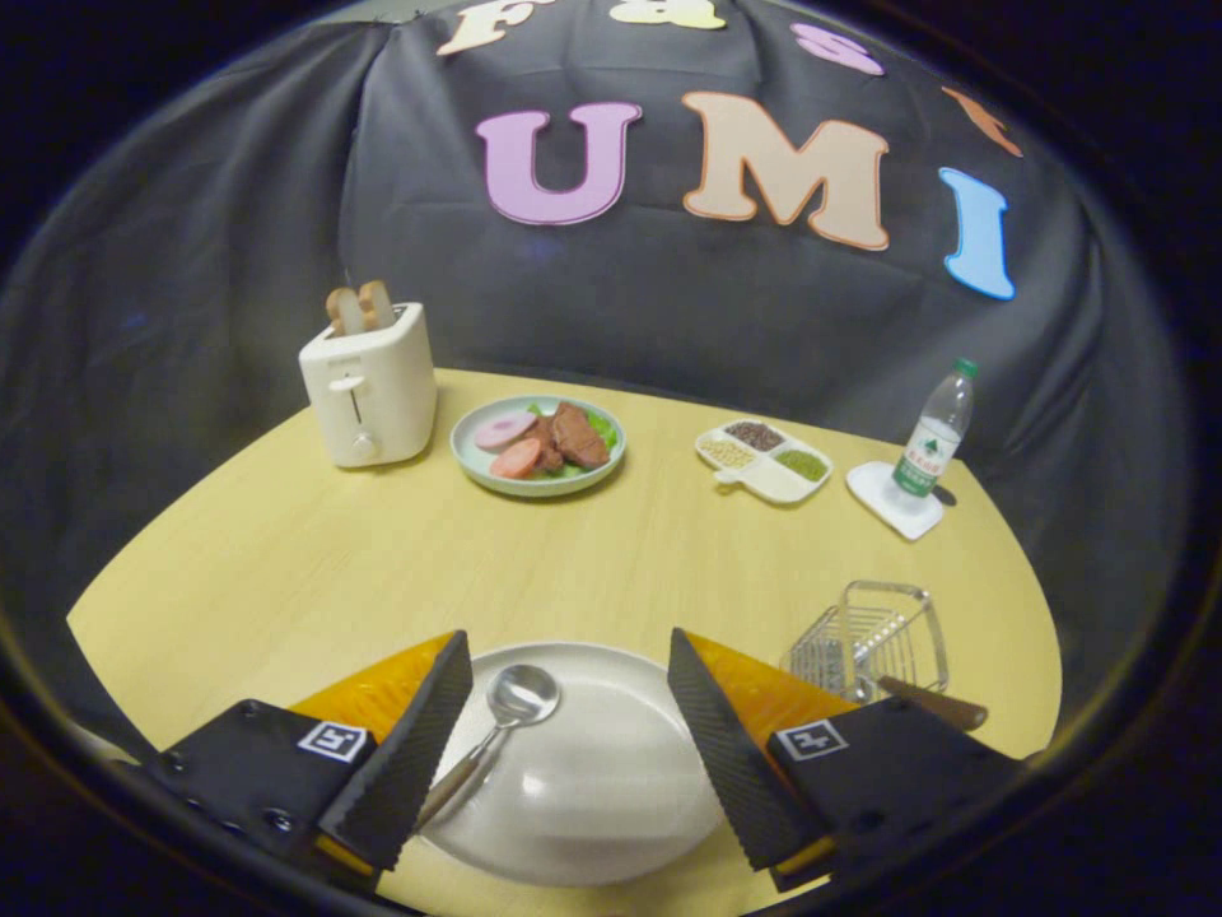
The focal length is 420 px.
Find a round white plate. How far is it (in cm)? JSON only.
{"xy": [550, 488], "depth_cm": 40.9}
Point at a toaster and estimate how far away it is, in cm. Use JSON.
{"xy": [368, 371], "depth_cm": 38.3}
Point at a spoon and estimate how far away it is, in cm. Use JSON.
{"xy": [521, 696], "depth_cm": 22.9}
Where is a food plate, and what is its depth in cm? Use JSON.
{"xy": [747, 466], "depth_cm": 47.0}
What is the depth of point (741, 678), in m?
0.10
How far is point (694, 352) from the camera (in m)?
0.65
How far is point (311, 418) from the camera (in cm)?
56.6
